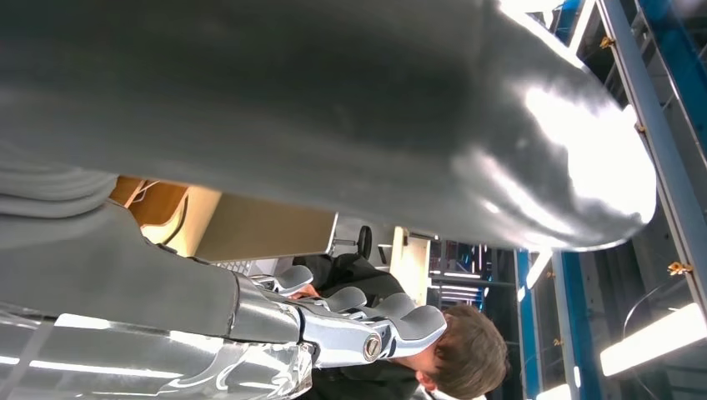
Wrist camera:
* **the spot at pixel [691, 232] to the spot at pixel [684, 225] straight line (metres):** 0.05
* **d(the spot at pixel [668, 347], the spot at pixel [684, 223]) (metres):** 0.74
* **the spot at pixel [684, 225] z-depth (metres):** 2.01
* **the spot at pixel [233, 243] ↔ the spot at pixel [687, 264] distance (metres):** 2.49
* **range to the spot at pixel [287, 221] (metres):** 0.46
